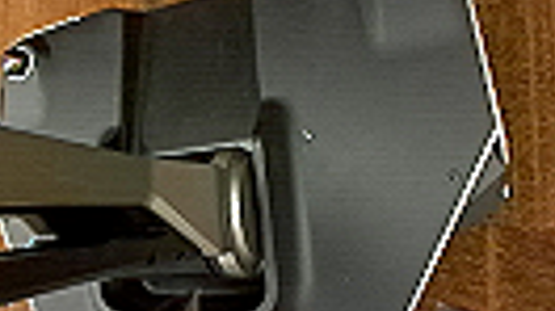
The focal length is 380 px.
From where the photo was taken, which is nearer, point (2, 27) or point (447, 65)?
point (447, 65)

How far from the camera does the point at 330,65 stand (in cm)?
39.5

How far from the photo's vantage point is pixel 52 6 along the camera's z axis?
870mm

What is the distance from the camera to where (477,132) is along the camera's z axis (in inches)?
13.97

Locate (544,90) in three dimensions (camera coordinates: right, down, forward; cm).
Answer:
(40.6, -10.0, 59.5)

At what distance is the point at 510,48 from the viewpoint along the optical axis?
0.608 meters

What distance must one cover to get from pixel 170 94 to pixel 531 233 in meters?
0.570

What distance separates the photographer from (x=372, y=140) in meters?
0.373

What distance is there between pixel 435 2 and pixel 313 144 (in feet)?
0.610

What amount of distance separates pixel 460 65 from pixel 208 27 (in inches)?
11.76

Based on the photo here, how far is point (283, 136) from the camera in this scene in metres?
0.389

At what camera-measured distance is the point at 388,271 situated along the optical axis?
0.353 m

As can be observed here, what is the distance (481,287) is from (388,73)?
42.3cm

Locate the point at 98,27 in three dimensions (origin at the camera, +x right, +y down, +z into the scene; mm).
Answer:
(-246, -177, 509)

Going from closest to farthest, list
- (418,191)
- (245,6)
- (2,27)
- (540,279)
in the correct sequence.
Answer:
(418,191)
(245,6)
(540,279)
(2,27)

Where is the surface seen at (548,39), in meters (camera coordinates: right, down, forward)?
(0.413, -0.177, 0.595)

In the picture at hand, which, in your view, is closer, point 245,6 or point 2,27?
point 245,6

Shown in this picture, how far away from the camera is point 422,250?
349mm

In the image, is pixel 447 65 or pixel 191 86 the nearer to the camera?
pixel 447 65

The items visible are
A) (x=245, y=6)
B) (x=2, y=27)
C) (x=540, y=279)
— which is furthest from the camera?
(x=2, y=27)

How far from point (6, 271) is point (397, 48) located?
0.362 m

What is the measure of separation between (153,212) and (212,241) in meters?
0.069

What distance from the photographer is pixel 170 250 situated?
334mm
